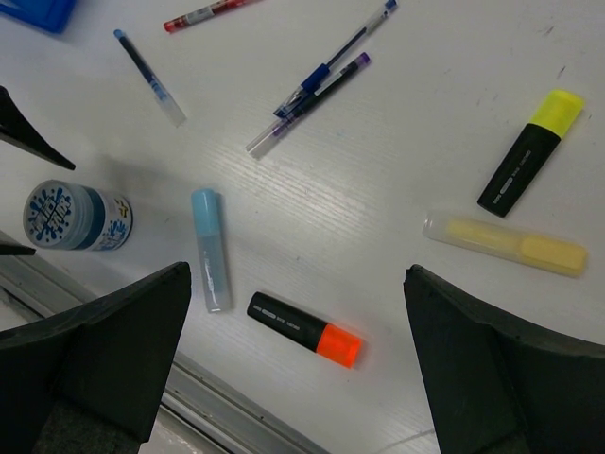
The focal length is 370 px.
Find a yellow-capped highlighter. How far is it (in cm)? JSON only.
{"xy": [534, 250], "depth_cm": 27.7}
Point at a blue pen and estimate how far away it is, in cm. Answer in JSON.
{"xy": [168, 106], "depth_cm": 39.3}
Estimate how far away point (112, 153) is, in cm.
40.8
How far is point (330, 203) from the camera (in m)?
0.337
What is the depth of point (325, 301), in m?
0.330
